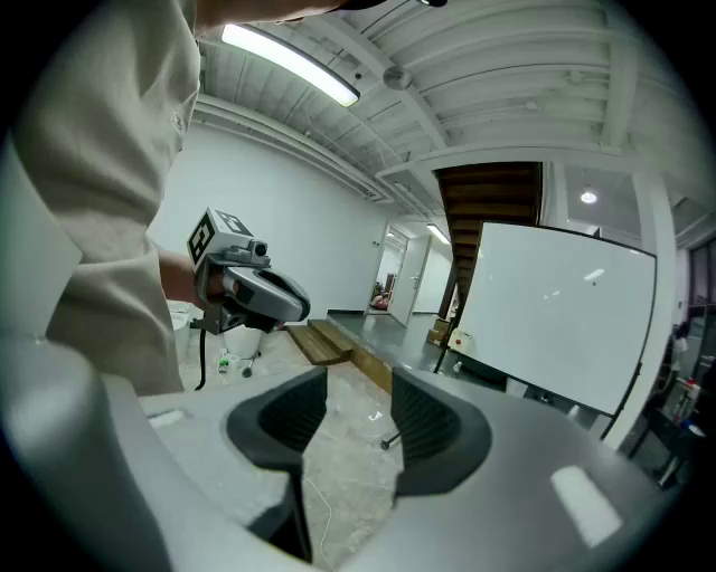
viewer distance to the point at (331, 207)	2.5 meters
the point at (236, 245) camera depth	0.2 meters
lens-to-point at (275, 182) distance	1.9 meters
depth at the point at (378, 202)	2.9 meters
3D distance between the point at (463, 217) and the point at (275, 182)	2.7 meters
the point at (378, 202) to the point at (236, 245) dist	3.1 meters
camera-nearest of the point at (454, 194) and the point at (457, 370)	the point at (457, 370)
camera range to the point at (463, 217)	2.2 meters
